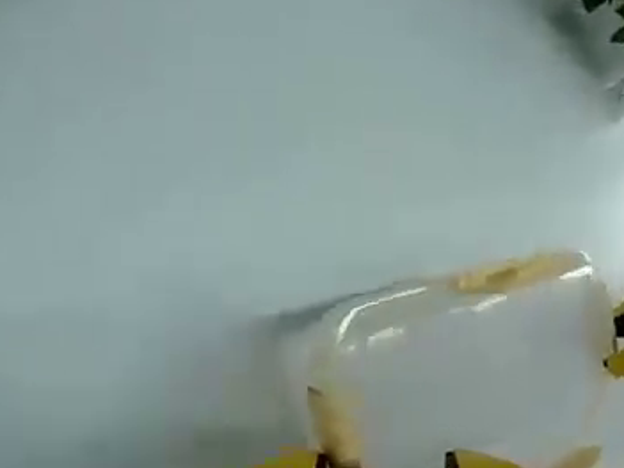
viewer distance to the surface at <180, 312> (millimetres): 163
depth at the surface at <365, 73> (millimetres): 235
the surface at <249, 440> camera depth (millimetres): 154
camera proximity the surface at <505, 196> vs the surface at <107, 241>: surface at <107, 241>
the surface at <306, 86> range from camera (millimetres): 217
